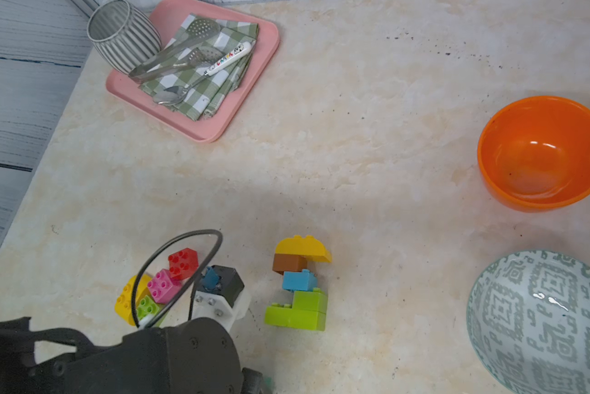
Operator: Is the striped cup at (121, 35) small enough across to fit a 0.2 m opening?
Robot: Yes
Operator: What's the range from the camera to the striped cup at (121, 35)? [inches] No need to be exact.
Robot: 19
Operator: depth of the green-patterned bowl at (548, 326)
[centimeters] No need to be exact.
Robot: 28
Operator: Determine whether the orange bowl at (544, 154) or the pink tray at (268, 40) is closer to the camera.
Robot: orange bowl
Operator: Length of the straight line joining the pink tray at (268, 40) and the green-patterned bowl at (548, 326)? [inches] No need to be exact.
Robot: 20
